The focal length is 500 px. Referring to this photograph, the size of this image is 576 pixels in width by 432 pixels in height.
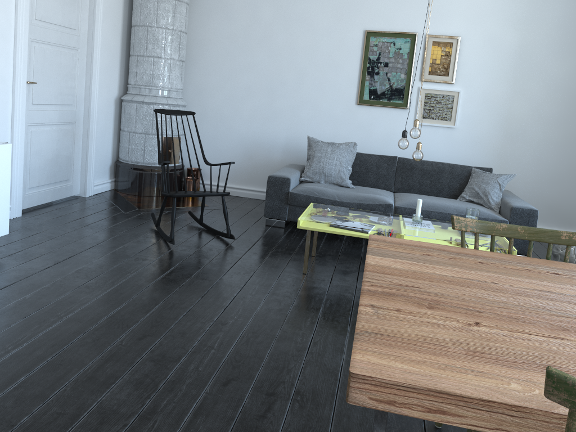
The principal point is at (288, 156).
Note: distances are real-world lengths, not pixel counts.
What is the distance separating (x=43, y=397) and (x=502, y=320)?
1654 millimetres

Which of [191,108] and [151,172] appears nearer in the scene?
[151,172]

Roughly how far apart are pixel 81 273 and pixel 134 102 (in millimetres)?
2619

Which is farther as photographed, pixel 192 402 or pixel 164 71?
pixel 164 71

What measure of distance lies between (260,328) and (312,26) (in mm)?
3807

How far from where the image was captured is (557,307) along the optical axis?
1.32 metres

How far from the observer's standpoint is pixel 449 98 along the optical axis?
532 cm

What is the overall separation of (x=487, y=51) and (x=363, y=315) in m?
4.73

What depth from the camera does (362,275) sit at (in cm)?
355

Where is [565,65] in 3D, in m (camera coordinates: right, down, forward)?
(2.84, -0.94, 5.08)

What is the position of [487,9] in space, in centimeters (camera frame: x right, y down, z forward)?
(209, -154, 517)

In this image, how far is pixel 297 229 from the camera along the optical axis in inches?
183

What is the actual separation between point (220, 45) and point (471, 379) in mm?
5273

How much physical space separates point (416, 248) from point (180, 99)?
4272 mm

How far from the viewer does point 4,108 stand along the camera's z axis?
3897mm

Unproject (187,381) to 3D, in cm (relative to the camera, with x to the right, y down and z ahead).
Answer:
(-42, 93, 205)

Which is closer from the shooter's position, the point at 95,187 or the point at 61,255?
the point at 61,255

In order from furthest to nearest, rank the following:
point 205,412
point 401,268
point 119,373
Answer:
point 119,373 → point 205,412 → point 401,268

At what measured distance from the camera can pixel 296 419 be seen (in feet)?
6.15

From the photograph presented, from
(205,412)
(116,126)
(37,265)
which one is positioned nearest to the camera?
(205,412)

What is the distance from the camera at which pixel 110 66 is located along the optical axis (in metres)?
5.29

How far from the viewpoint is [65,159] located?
15.8ft

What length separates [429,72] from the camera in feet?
17.5
